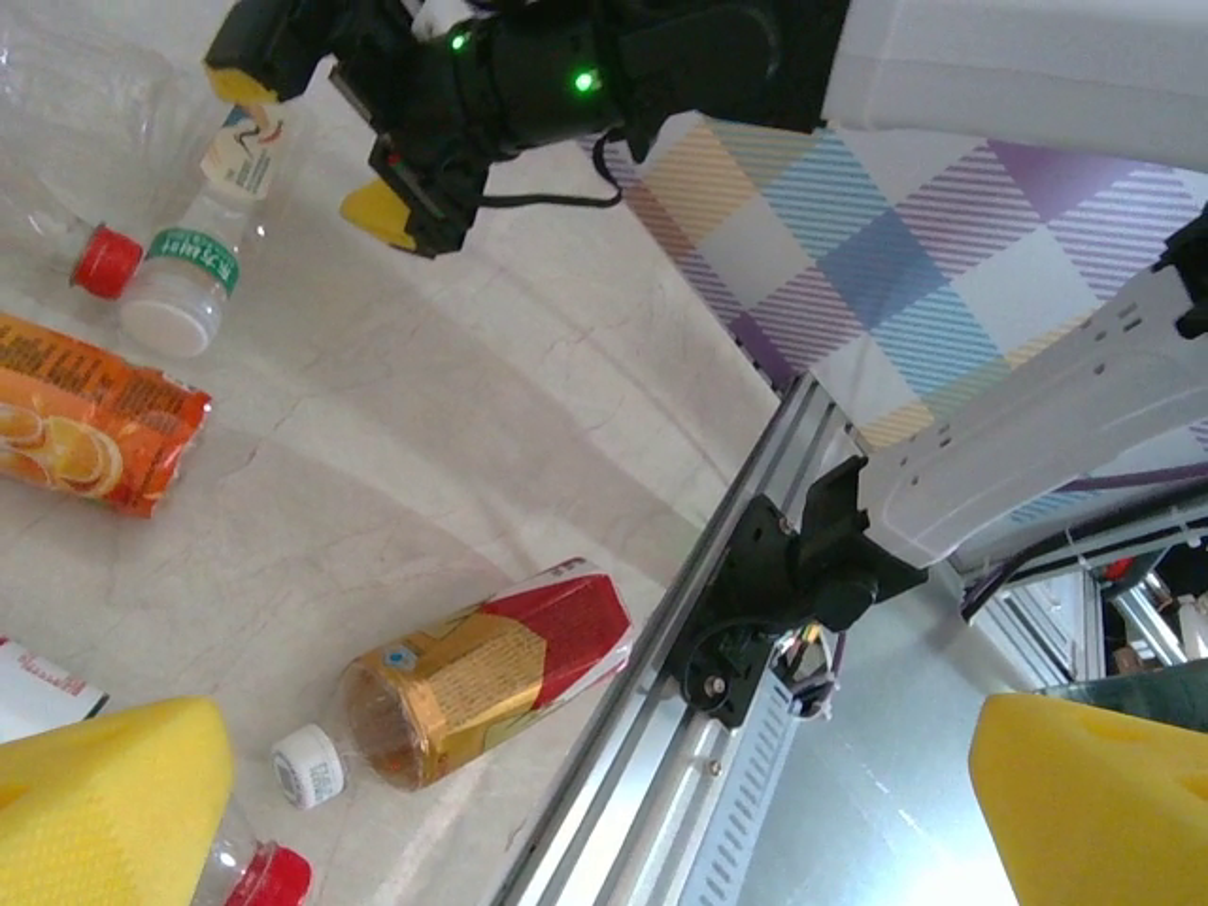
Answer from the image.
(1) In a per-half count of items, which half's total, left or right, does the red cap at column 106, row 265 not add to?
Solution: Right
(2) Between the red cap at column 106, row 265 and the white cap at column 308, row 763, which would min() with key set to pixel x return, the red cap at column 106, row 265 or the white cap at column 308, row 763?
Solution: The red cap
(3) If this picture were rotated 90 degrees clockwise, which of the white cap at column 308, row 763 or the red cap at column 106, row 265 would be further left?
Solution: The white cap
